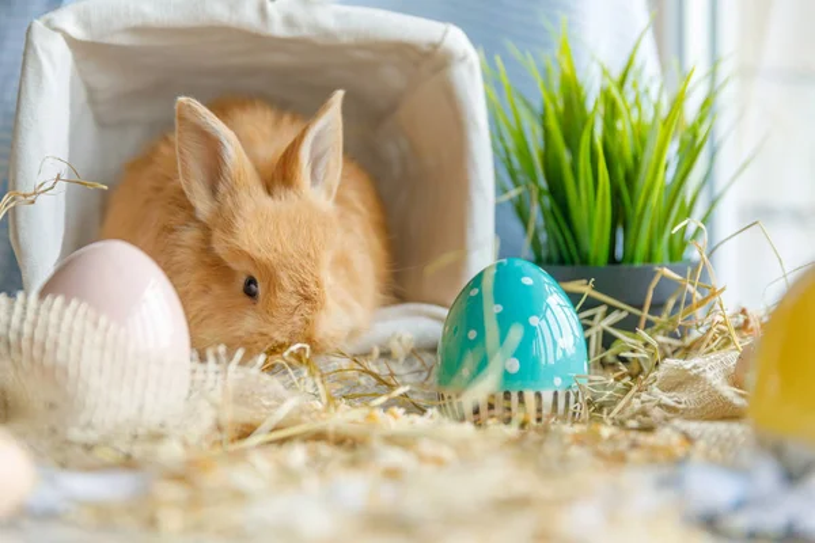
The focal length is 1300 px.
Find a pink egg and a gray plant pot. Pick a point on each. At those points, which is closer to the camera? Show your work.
Pink egg: pixel (125, 295), depth ≈ 44.9 cm
Gray plant pot: pixel (626, 287), depth ≈ 59.7 cm
Comparison: 44.9 < 59.7
Closer: pink egg
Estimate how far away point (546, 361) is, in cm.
49.2
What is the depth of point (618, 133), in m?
0.606
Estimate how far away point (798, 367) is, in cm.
38.8
